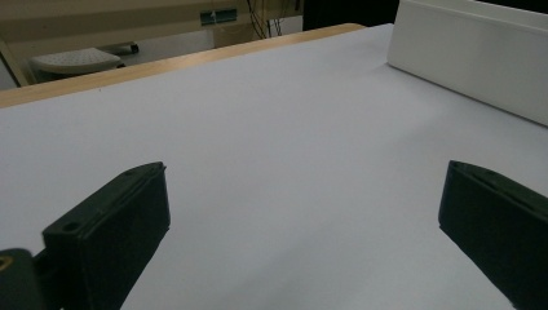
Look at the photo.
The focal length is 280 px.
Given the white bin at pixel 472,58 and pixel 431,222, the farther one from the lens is the white bin at pixel 472,58.
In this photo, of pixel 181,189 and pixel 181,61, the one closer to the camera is pixel 181,189.
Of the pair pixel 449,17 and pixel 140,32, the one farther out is pixel 140,32.
